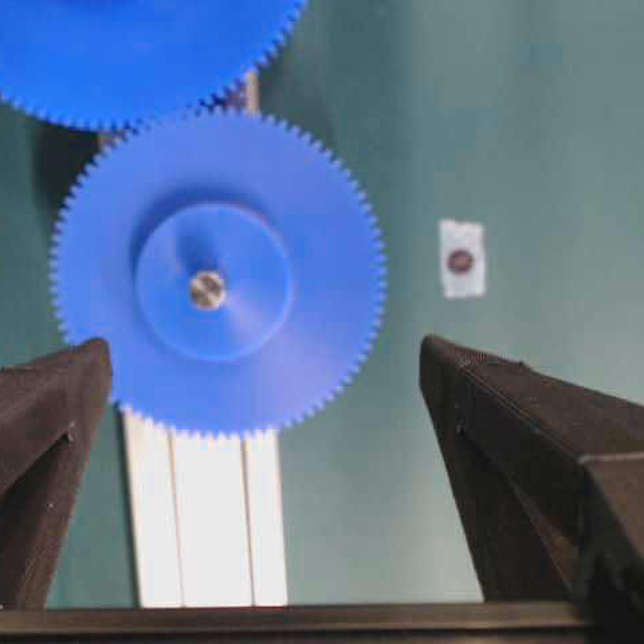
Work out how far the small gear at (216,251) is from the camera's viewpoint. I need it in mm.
303 mm
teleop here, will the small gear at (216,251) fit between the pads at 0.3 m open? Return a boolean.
true
